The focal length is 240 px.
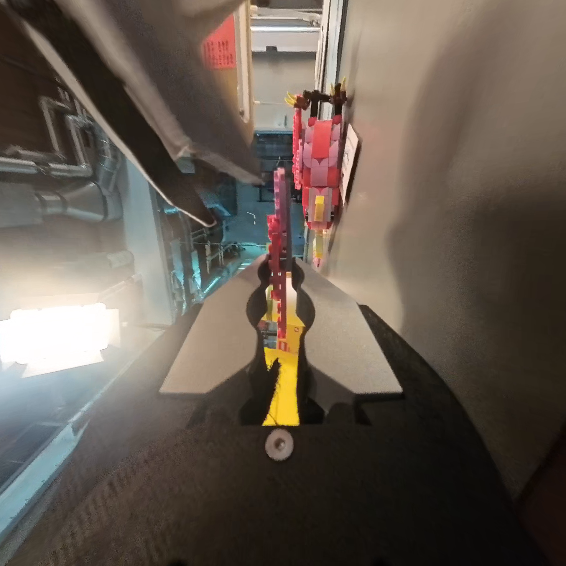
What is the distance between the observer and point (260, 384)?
0.07 metres

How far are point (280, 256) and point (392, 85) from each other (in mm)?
102

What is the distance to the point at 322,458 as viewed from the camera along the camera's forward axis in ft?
0.16

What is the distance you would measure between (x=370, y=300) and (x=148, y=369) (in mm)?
111

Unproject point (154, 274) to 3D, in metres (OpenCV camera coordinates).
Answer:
(-1.755, -0.119, 3.239)

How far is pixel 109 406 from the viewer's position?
6.0 centimetres

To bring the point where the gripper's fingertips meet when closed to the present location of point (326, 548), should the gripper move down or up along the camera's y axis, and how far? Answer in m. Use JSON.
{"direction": "down", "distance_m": 0.058}

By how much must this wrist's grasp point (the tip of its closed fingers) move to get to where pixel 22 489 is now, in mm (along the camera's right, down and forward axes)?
(-1972, 1575, 1644)

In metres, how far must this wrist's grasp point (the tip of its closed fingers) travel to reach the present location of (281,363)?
0.24

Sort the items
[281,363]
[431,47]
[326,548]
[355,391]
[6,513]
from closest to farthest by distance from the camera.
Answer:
[326,548]
[355,391]
[431,47]
[281,363]
[6,513]

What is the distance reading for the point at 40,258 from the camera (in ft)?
7.07

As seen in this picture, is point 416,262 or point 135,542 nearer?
point 135,542

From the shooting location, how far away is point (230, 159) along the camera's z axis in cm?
7.2

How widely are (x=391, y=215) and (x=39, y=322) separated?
4.126 ft

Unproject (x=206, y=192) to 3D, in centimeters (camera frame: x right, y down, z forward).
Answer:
(-158.6, -187.8, 490.3)

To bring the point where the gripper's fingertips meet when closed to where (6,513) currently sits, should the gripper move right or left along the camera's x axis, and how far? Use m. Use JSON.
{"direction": "left", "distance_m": 1.979}

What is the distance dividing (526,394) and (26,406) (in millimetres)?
3301

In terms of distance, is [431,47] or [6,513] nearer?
[431,47]

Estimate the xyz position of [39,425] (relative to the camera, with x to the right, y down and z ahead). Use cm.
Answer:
(-216.0, 126.4, 211.1)

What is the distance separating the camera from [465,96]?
0.219ft

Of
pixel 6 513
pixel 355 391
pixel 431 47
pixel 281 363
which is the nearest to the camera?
pixel 355 391

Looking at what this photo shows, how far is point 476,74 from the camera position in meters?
0.06

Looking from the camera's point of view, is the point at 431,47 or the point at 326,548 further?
the point at 431,47

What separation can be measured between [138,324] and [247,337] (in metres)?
1.18

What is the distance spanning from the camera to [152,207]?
9.576 ft

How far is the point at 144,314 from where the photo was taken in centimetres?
346.9

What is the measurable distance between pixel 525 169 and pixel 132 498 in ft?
0.32
